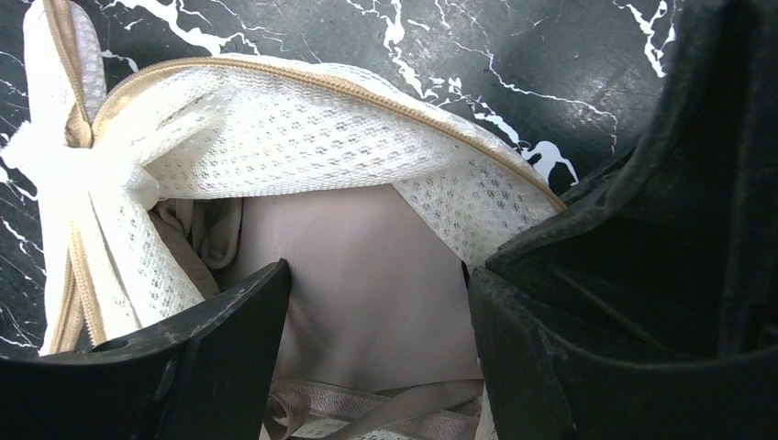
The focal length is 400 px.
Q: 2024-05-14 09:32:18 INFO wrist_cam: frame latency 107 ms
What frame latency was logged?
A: 107 ms
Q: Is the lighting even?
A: No, the knot of white mesh on the left is very bright while the black areas on the right are quite dark.
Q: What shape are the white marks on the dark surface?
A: They are thin, jagged, branching lines like the veins in marble.
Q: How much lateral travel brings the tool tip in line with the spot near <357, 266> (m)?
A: Left by 0.007 m
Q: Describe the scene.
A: A white mesh bag with tan edging lies on a black surface with white marble-like veins, gathered into a knot on the left. Through its opening, smooth greyish-beige fabric and some straps are visible. Black gripper fingers reach in from the bottom, and a large dark object fills the right side.
